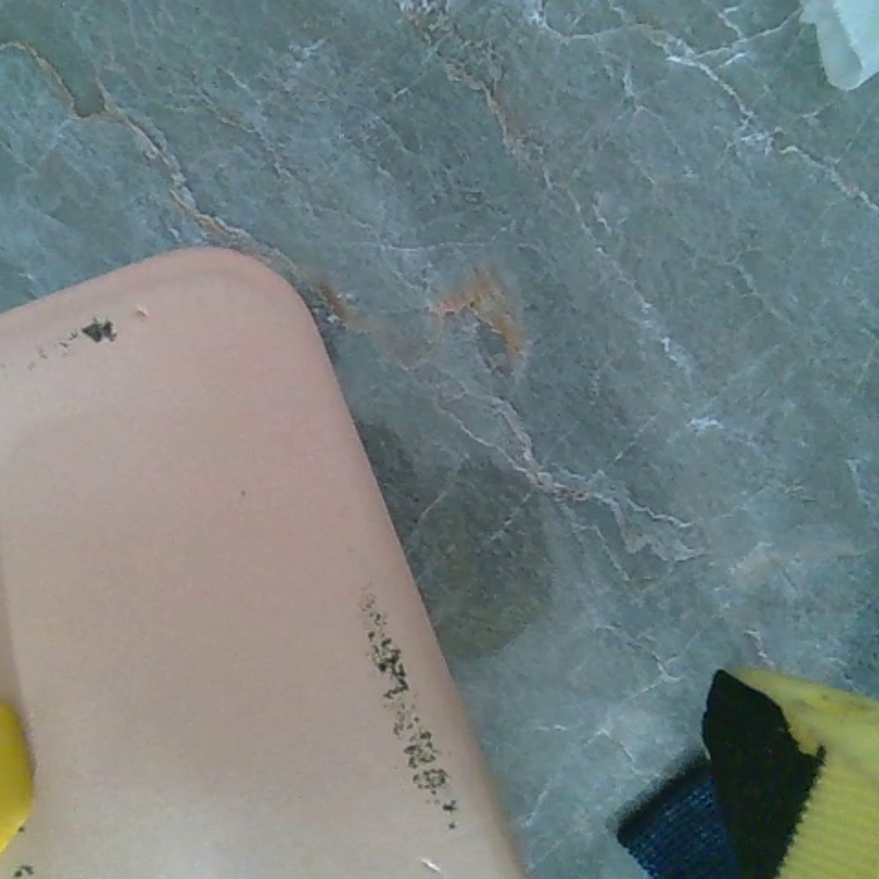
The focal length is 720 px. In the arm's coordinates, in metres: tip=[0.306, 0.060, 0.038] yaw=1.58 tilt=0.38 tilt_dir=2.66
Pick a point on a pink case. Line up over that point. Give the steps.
Pink case: at (174, 586)
Spot straight below the gripper: (355, 707)
Error right in the image ≈ -0.023 m
Error up in the image ≈ 0.018 m
Image right, in the arm's axes = (cos(yaw), sin(yaw)) = (cos(1.58), sin(1.58)) = (-0.009, 1.000)
Image up, in the arm's axes = (-sin(yaw), cos(yaw)) = (-1.000, -0.009)
Move = error right × image right + error up × image up = -0.023 × (-0.009, 1.000) + 0.018 × (-1.000, -0.009) = (-0.018, -0.023) m
Goal = tip + move = (0.306, 0.060) + (-0.018, -0.023) = (0.288, 0.037) m
Length of the move = √((-0.018)² + (-0.023)²) = 0.029 m
Lined up before the move (within 0.02 m)? 0.029 ≥ 0.02, so no
